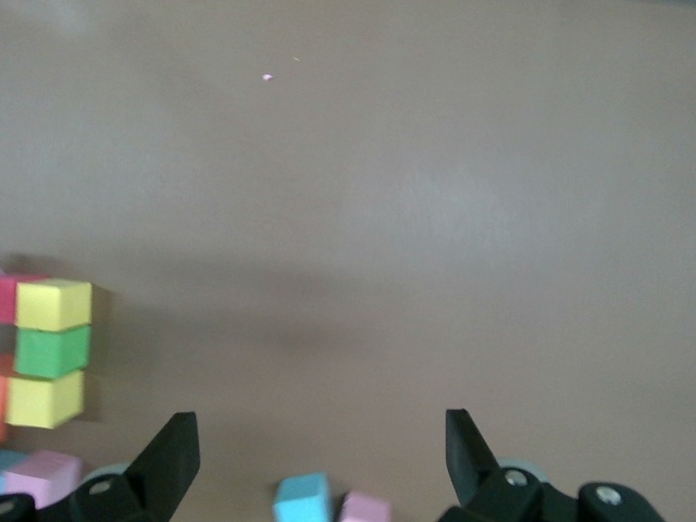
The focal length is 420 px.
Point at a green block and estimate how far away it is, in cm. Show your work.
Pixel: (47, 353)
Opposite edges: (52, 332), (52, 377)
Size in the image = 377 - 332 = 45 px
Real size: about 6.2 cm
Distance = focal length * real size / size in the image = 420 * 6.2 / 45 = 57.9 cm
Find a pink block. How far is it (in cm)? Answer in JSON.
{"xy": [363, 502], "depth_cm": 58.3}
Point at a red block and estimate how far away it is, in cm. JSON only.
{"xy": [8, 280], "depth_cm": 55.3}
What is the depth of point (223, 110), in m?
0.573
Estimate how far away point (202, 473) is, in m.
0.613
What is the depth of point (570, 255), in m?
0.551
